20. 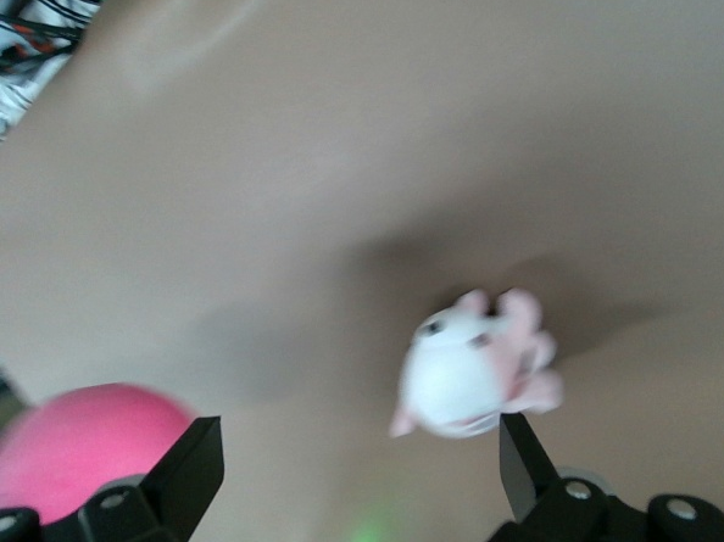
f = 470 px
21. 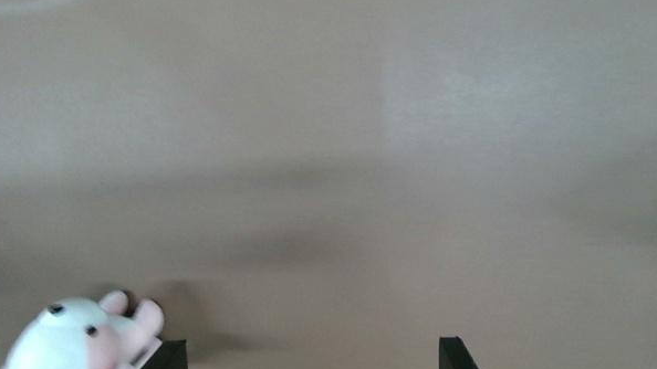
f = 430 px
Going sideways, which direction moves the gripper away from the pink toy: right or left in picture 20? left
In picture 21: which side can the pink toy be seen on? left
